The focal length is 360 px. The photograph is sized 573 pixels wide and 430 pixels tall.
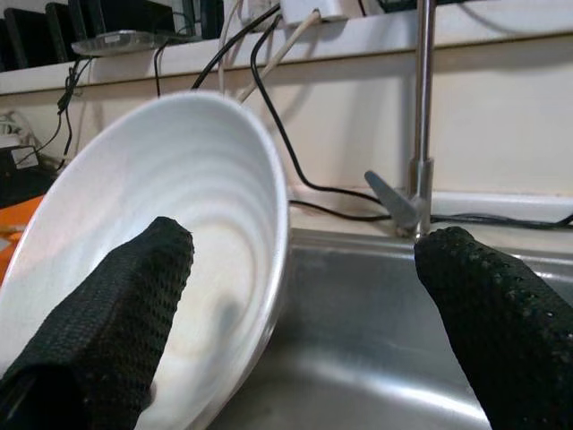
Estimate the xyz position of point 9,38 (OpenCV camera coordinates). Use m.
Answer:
(-0.551, -0.340, 0.706)

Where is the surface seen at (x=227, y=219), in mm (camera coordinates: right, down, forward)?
(-32, 5, 193)

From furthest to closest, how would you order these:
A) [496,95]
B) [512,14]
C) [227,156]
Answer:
[496,95] → [512,14] → [227,156]

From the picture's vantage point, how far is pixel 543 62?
0.356 metres

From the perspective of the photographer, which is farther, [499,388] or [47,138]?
[47,138]

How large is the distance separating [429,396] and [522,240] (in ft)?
0.650

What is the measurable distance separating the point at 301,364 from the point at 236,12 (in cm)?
44.9

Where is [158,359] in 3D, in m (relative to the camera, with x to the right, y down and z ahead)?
(-0.028, 0.033, 0.078)

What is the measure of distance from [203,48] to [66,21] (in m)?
0.383

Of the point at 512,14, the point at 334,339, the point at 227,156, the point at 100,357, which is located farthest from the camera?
the point at 334,339

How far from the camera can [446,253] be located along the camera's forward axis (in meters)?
0.086

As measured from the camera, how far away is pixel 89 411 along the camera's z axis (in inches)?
2.18

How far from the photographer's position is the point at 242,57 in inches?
17.73

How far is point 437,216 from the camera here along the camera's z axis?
426 millimetres

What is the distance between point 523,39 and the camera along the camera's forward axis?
34.7 centimetres

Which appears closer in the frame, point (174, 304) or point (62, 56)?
point (174, 304)

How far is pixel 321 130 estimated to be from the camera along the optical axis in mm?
474

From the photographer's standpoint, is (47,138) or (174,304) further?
(47,138)

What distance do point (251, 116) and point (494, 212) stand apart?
0.367 metres

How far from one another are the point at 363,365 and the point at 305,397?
0.258 feet

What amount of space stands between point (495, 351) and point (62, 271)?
0.212 meters

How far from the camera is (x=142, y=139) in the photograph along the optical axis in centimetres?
19.9

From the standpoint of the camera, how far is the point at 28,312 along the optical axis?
0.602 ft
